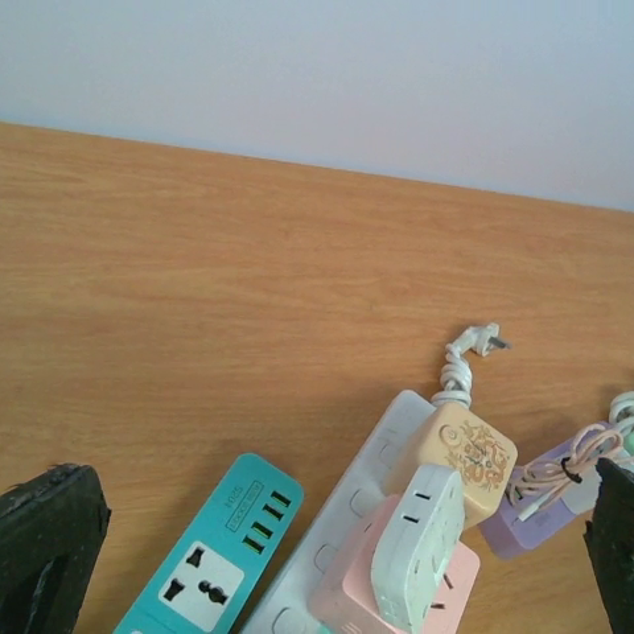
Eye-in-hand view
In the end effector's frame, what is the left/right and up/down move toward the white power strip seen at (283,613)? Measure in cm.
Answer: Left 3.2 centimetres, down 19.2 centimetres.
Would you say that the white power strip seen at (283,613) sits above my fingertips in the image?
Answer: No.
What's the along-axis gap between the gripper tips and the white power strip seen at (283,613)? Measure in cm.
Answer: Roughly 10.5 centimetres.
